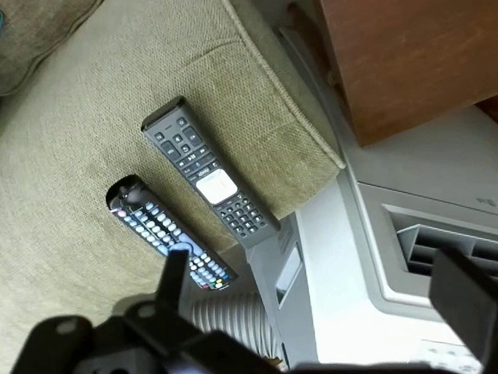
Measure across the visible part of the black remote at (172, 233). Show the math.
Actual size ≈ 4.3 cm
Edge pixels: (156, 250), (182, 224)
Size in the image = √((182 − 156)² + (250 − 224)²) = 37 px
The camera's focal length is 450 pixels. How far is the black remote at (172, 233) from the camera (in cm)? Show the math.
Depth = focal length × actual size ÷ size in the image = 450 × 4.3 ÷ 37 = 52.3 cm
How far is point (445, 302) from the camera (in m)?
0.152
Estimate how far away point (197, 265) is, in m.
0.540
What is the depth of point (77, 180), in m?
0.509
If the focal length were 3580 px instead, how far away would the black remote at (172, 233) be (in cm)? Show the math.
Depth = focal length × actual size ÷ size in the image = 3580 × 4.3 ÷ 37 = 416.1 cm
